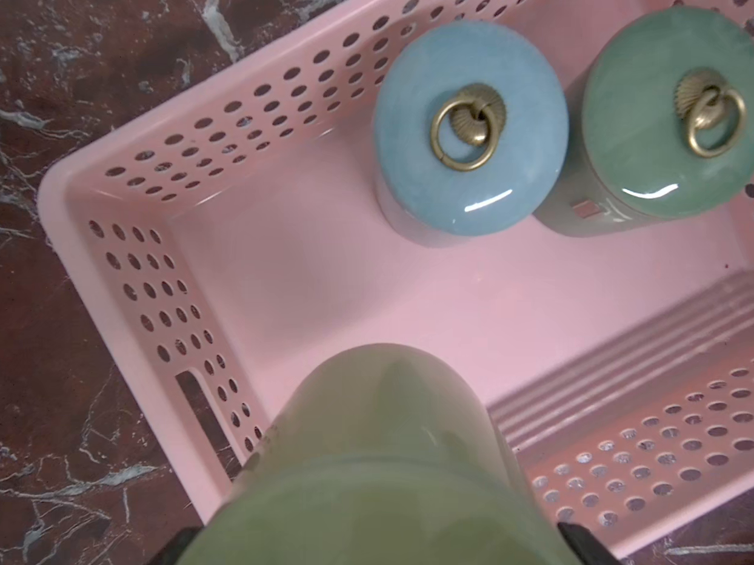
Query: For my lab report, what is the width of the blue canister at column 471, row 125 in centimetres?
Result: Approximately 8 cm.
Query: Camera-to-blue canister at column 471, row 125 range in centimetres?
Result: Approximately 15 cm.
Query: Determine the distance from the pink basket at column 669, row 356 to the blue canister at column 471, row 125. (in centimetres)
Result: Approximately 21 cm.
